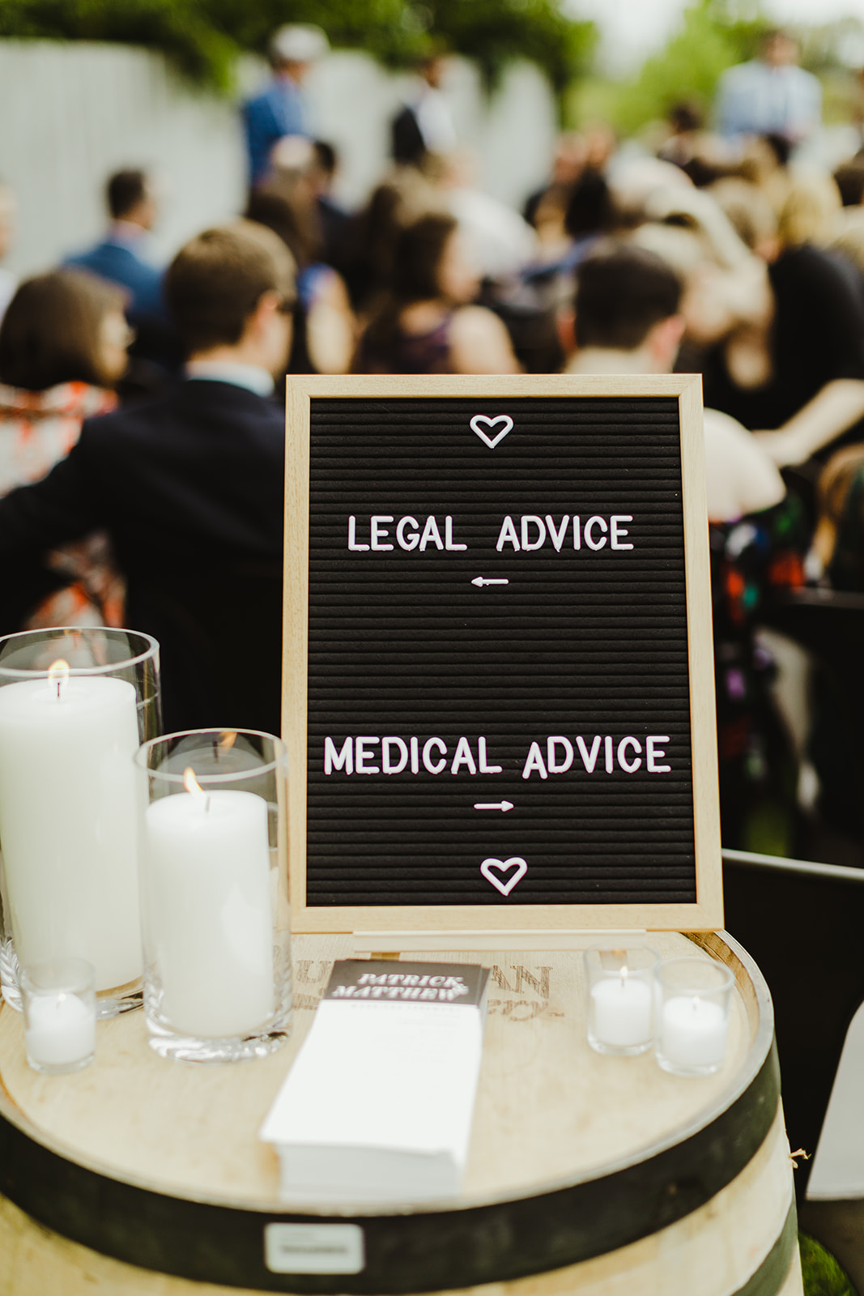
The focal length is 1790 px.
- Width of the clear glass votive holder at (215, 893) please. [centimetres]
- Probably around 8.7 centimetres.
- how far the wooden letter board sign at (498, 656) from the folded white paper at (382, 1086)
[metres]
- About 0.327 metres, straight-line.
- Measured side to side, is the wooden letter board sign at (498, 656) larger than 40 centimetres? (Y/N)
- N
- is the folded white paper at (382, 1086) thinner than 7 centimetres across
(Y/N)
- N
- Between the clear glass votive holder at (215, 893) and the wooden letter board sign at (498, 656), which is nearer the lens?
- Going with the clear glass votive holder.
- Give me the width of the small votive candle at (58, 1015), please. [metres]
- 0.044 metres or so.
